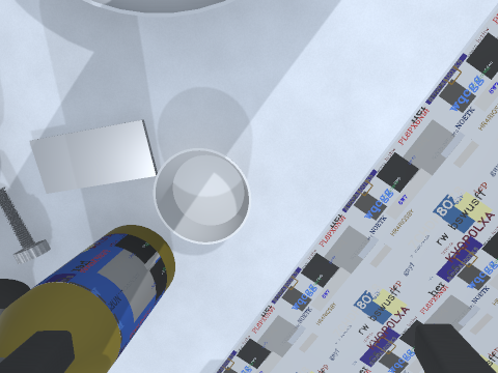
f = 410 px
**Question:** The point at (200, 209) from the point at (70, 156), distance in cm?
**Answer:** 8

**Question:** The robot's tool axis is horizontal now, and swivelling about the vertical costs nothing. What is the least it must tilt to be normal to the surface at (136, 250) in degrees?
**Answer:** 0

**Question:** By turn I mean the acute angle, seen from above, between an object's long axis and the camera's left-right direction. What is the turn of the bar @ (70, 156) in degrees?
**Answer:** 11

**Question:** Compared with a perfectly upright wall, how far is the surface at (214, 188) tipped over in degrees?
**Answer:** 90

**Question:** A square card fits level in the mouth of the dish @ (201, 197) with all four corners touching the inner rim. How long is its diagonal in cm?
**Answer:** 5

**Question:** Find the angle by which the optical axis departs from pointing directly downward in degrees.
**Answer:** 17

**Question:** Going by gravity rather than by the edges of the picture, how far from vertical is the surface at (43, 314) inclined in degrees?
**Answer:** 27

